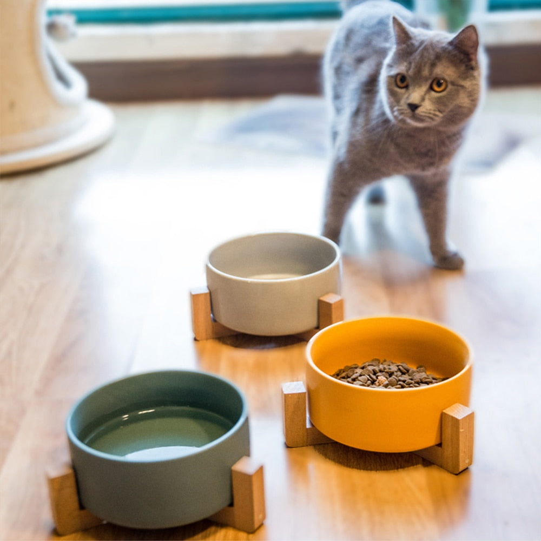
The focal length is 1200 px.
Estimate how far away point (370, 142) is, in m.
1.221
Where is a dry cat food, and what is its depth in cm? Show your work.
Location: (386, 375)
Opposite edges: (334, 373), (446, 378)
Span in pixels = √((446 - 334)² + (378 - 373)²) = 112 px
True span ≈ 9.0 cm
Depth = focal length · true span / span in pixels = 1200 · 9.0 / 112 = 96.4 cm
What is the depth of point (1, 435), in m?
1.002
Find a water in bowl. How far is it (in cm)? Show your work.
Location: (156, 433)
Opposite edges: (81, 440), (232, 425)
Span in pixels = √((232 - 81)² + (440 - 425)²) = 152 px
True span ≈ 11.7 cm
Depth = focal length · true span / span in pixels = 1200 · 11.7 / 152 = 92.4 cm
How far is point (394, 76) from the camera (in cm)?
115.8
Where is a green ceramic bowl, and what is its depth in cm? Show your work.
Location: (158, 448)
Opposite edges: (76, 474), (246, 419)
Span in pixels = √((246 - 76)² + (474 - 419)²) = 179 px
True span ≈ 13.3 cm
Depth = focal length · true span / span in pixels = 1200 · 13.3 / 179 = 89.2 cm
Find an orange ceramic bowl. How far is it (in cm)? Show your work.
Location: (384, 404)
Opposite edges: (308, 393), (470, 371)
Span in pixels = √((470 - 308)² + (393 - 371)²) = 163 px
True span ≈ 12.6 cm
Depth = focal length · true span / span in pixels = 1200 · 12.6 / 163 = 92.8 cm
